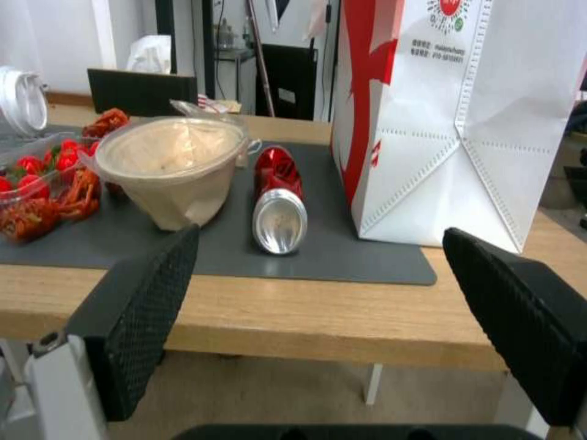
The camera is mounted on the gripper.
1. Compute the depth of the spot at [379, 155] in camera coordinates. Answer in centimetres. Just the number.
31.0
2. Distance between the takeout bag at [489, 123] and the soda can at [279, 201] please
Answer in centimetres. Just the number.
22.6
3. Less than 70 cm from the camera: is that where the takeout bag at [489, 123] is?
yes
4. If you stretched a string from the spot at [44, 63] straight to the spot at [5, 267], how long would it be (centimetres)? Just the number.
71.5
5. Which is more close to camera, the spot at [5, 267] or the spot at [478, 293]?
spot at [478, 293]
